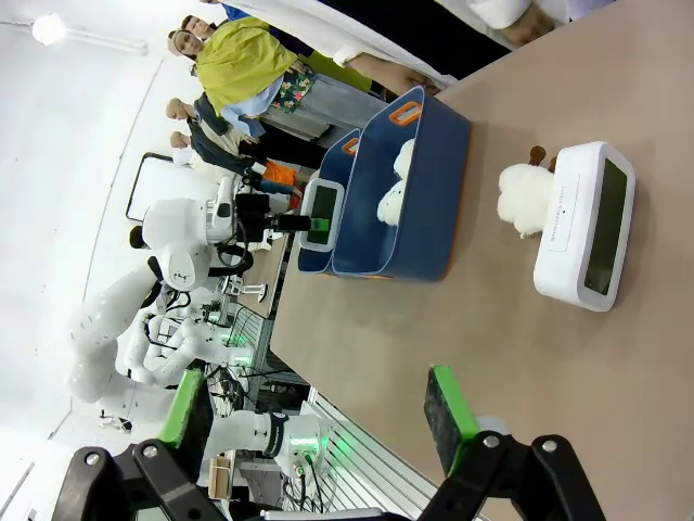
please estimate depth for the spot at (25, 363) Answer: The spot at (25, 363) lies at roughly 3596 millimetres from the camera.
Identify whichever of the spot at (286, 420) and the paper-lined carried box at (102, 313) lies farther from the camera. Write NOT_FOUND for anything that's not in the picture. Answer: NOT_FOUND
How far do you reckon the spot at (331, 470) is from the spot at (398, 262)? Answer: distance from the spot at (331, 470) to the spot at (398, 262) is roughly 726 millimetres
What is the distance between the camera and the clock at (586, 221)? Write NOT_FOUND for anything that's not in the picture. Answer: The clock at (586, 221) appears at a camera distance of 262 millimetres.
